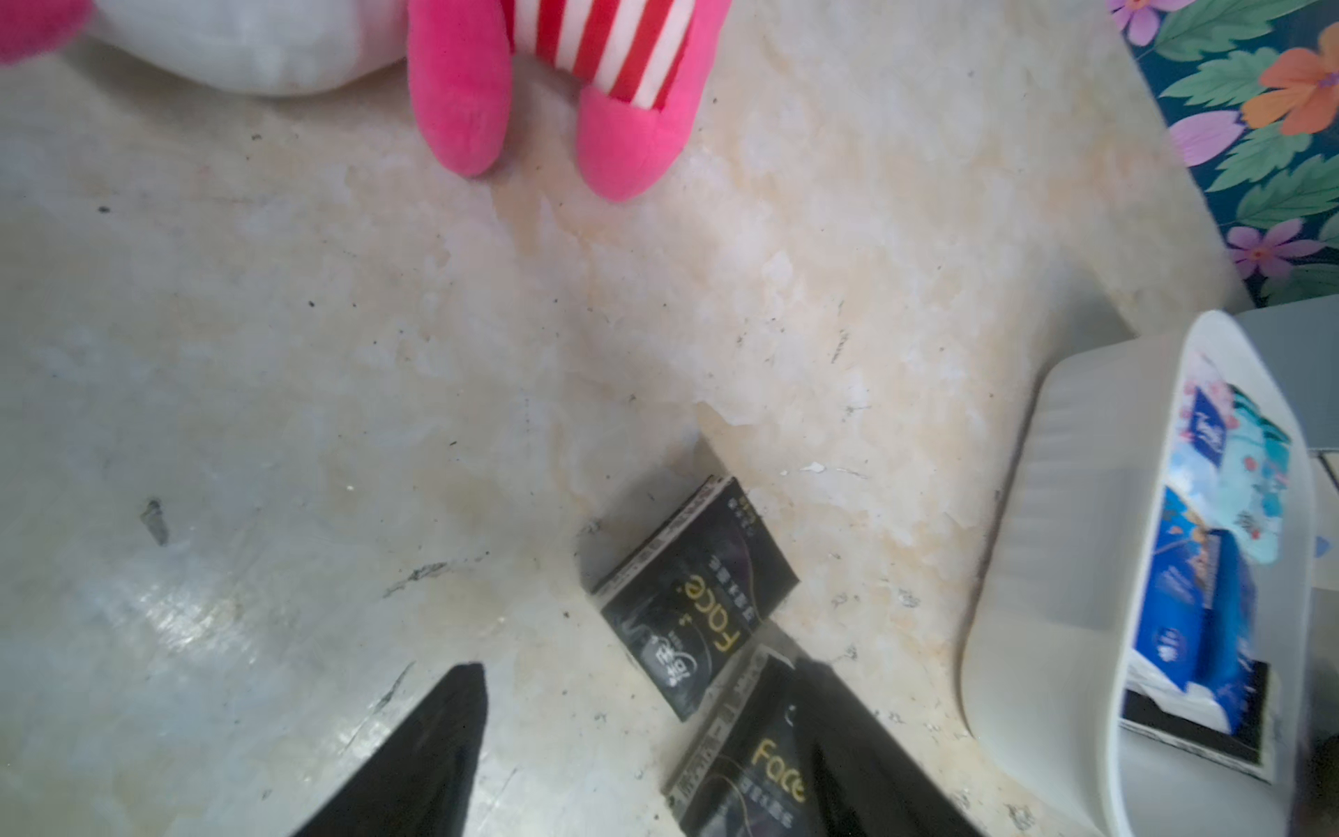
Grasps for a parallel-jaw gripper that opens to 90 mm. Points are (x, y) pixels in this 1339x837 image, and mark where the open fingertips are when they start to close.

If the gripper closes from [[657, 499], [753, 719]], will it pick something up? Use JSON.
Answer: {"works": false, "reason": "blocked"}

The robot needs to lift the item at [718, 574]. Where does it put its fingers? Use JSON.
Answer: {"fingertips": [[570, 649], [751, 485]]}

